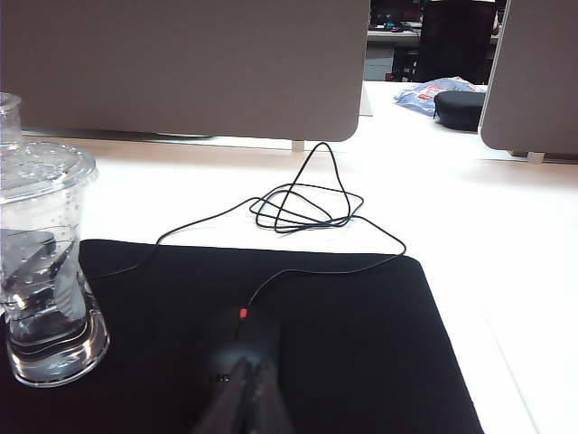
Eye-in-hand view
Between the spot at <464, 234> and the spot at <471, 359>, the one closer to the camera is the spot at <471, 359>.
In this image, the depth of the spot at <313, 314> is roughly 0.343 meters.
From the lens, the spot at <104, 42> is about 0.671 meters away.
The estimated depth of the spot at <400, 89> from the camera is 1.277 meters.
